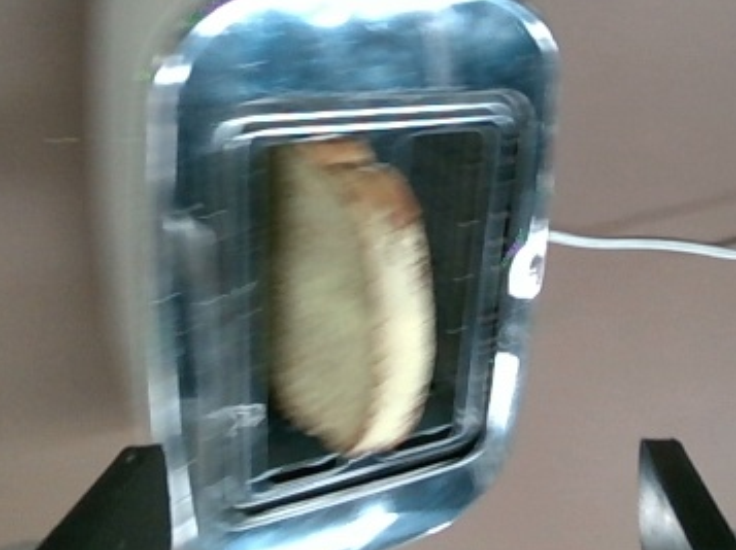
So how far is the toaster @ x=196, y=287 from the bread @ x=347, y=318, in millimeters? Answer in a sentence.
Between the toaster @ x=196, y=287 and the bread @ x=347, y=318, the distance is 51 millimeters.

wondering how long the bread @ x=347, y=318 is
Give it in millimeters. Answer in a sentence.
The estimate for the length of the bread @ x=347, y=318 is 108 millimeters.

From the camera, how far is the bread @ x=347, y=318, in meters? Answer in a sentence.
The distance from the camera to the bread @ x=347, y=318 is 0.259 meters.

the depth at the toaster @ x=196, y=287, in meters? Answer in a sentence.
The toaster @ x=196, y=287 appears at a camera distance of 0.261 meters.

